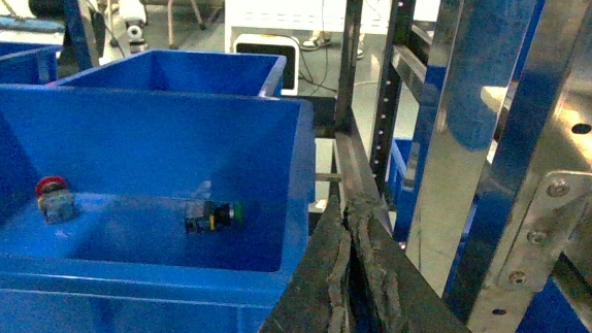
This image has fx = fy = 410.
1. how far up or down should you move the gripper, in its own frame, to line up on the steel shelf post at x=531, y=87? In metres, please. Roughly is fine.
Down: 0.06m.
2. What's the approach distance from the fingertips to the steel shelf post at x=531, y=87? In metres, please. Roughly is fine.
0.18m.
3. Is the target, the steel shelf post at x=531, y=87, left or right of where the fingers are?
Right.
